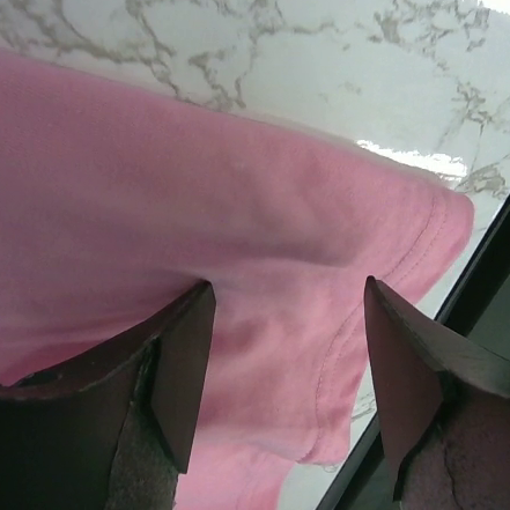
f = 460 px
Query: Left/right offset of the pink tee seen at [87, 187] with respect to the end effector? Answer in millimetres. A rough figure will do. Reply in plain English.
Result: Close to 47 mm to the left.
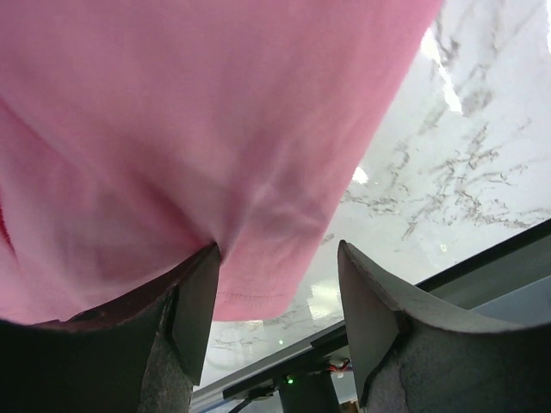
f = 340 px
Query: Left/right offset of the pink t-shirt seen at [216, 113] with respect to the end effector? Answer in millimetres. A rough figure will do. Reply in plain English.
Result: Close to 17 mm to the left.
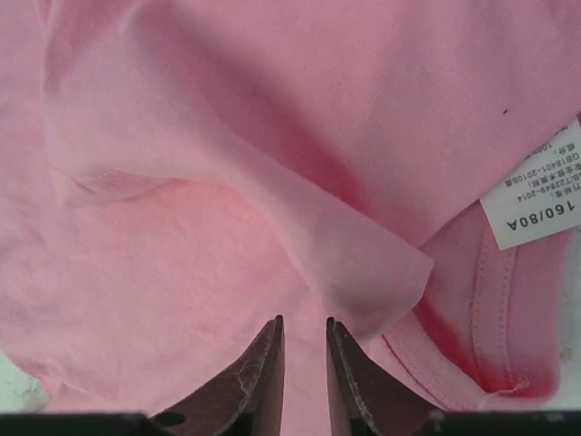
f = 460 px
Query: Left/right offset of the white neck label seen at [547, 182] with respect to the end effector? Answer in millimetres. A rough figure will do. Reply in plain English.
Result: Close to 71 mm to the right.
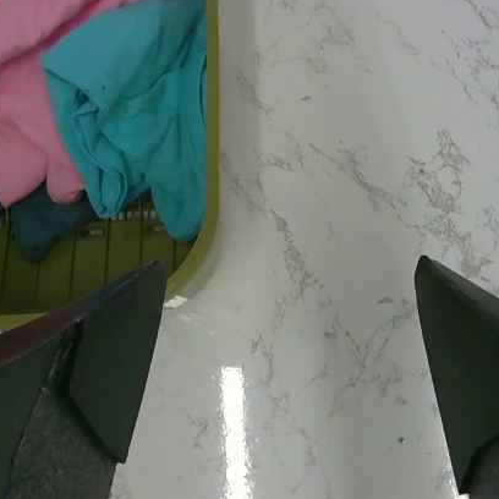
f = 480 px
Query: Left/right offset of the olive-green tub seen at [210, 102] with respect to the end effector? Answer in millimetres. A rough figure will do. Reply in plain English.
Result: Close to 54 mm to the left.
